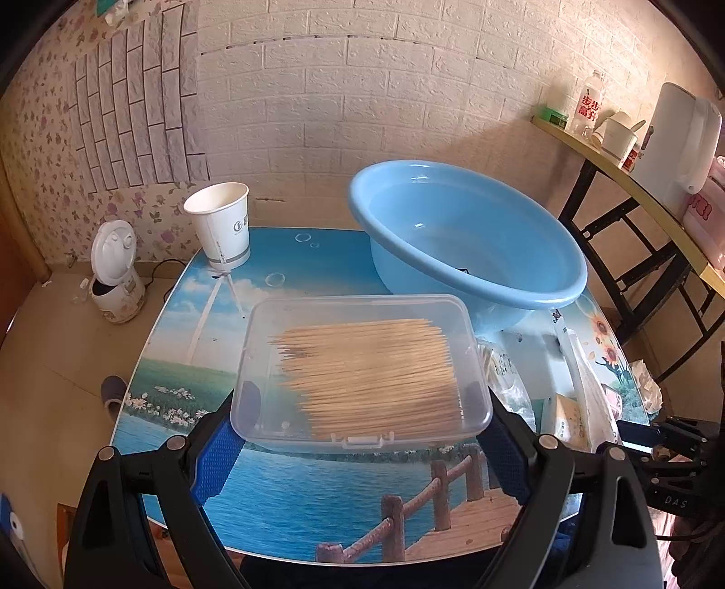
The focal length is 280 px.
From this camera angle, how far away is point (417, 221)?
1.146ft

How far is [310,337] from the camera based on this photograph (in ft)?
0.330

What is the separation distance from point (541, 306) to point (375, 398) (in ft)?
0.483

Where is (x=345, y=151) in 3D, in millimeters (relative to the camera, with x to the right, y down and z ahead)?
(-42, -405, 642)

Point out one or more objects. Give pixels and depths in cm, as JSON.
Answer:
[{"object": "blue basin", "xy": [461, 236], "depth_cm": 35.5}, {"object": "brick wall", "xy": [408, 90], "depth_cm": 50.7}]

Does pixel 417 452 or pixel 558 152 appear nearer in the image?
pixel 417 452

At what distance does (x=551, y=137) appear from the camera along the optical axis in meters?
0.532

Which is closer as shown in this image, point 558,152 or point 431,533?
point 431,533

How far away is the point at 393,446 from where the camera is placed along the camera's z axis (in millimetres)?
79

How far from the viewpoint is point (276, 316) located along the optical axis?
10.6cm

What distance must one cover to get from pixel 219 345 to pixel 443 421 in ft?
0.702

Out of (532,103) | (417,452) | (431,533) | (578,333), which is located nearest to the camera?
(431,533)

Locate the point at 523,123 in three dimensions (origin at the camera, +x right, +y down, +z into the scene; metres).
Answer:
(0.426, -0.484, 0.523)

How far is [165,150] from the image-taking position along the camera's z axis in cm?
59.0

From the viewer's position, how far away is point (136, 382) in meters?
0.189

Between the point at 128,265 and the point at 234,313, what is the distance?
0.843 m

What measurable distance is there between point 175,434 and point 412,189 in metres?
0.366

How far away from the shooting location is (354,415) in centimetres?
8.4
